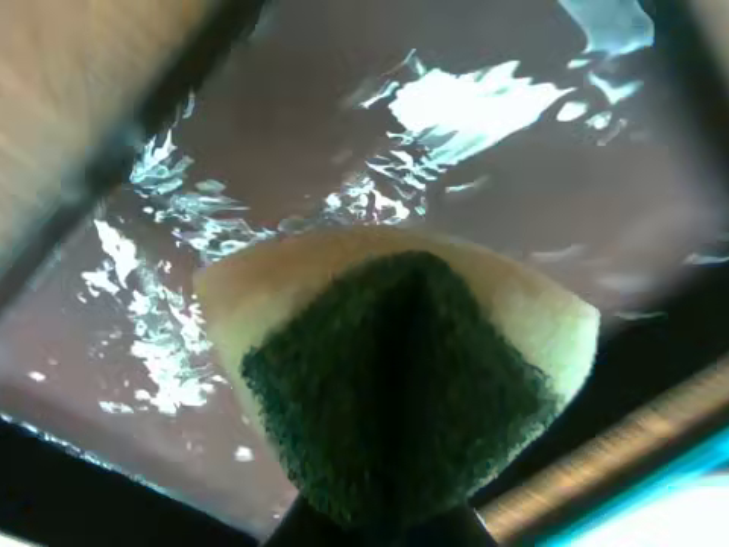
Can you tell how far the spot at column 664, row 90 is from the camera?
0.163m
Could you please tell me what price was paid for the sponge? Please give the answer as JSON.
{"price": null, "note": "The photo can't show what was paid for it."}
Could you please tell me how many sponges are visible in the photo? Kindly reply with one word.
One
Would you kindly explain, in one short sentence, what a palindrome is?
A palindrome is a word or phrase that reads the same forwards and backwards.
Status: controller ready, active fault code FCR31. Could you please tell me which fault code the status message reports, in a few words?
Fault code FCR31
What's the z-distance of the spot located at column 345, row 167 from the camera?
0.166m
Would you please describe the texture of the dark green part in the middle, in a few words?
Rough and fibrous
